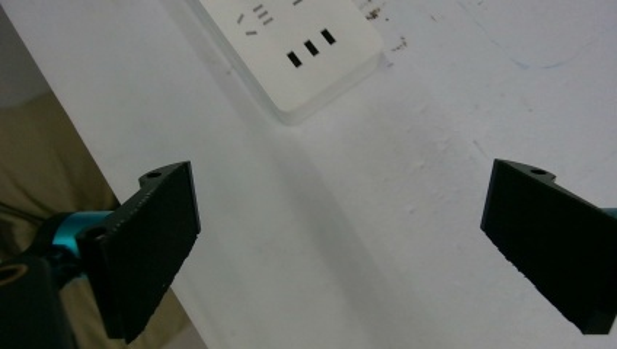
Query: So how far away from us is the point at x=360, y=309 in this picture?
a: 141 millimeters
b: 92 millimeters
c: 215 millimeters
Result: c: 215 millimeters
Query: So how far away from us is the point at x=483, y=23 in this picture?
a: 243 millimeters
b: 362 millimeters
Result: a: 243 millimeters
Query: So how far away from us is the point at x=287, y=192 in this picture?
a: 336 millimeters
b: 156 millimeters
c: 228 millimeters
d: 493 millimeters
Result: c: 228 millimeters
Query: So how far away from us is the point at x=317, y=319 in this picture?
a: 142 millimeters
b: 215 millimeters
Result: b: 215 millimeters
Query: So how far away from us is the point at x=278, y=194 in this picture?
a: 429 millimeters
b: 228 millimeters
c: 122 millimeters
d: 65 millimeters
Result: b: 228 millimeters
Query: So how far away from us is the point at x=310, y=16 in this picture?
a: 353 millimeters
b: 217 millimeters
Result: b: 217 millimeters
Query: Checking: how far is the point at x=606, y=226 from my camera right now?
a: 8 millimeters
b: 66 millimeters
c: 16 millimeters
d: 32 millimeters
Result: b: 66 millimeters
